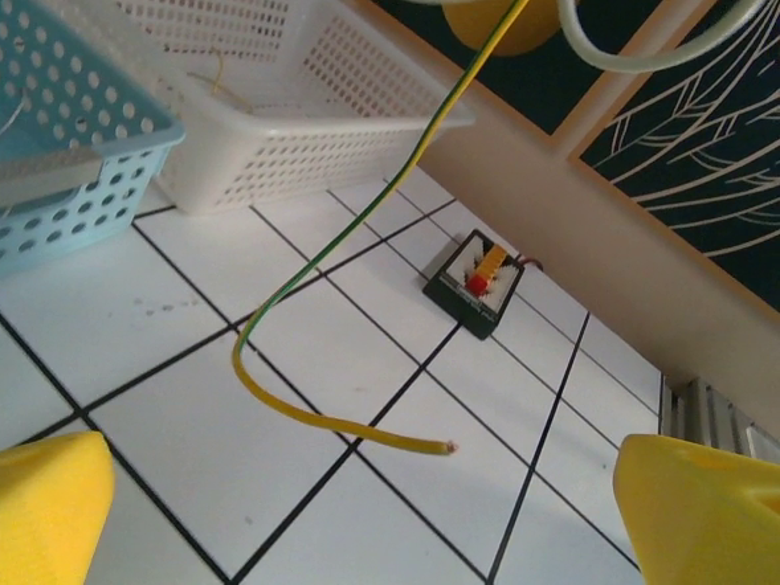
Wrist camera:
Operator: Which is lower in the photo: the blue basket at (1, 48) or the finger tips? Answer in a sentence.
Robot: In the photo, the finger tips appear lower than the blue basket at (1, 48).
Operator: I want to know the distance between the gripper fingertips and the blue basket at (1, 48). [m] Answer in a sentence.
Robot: The straight-line distance between the gripper tips and the blue basket is 0.358 metres.
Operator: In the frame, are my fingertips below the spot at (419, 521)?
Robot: No.
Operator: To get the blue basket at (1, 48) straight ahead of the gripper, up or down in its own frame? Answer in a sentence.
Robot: To aim directly at the blue basket at (1, 48), the end effector must shift, in its own frame, up.
